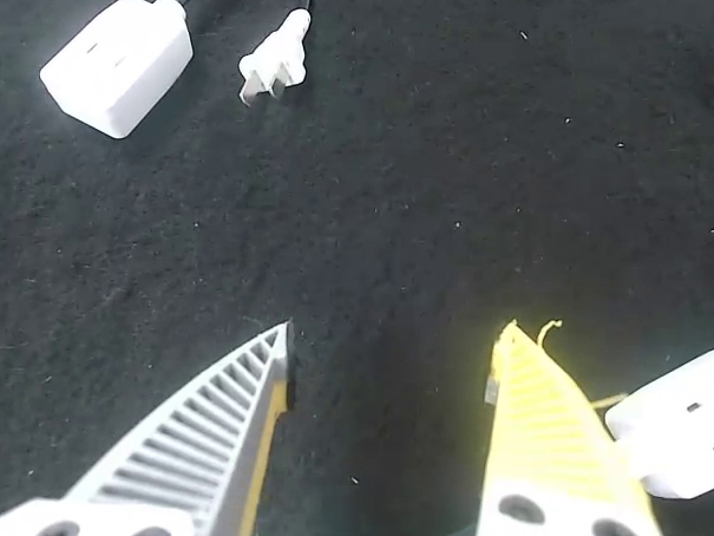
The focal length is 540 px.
Of the pair pixel (35,332) and pixel (452,126), the one farther out is pixel (452,126).
Pixel (646,182) lies at roughly 8.3 inches from the camera.
The camera is separated from pixel (308,37) by 8.9 inches.
Pixel (593,399) is at a depth of 6.9 inches.
The real-world distance between pixel (35,332) and pixel (646,182) is approximately 8.8 inches.
A string stretched from pixel (593,399) to pixel (308,37) would measure 6.9 inches.
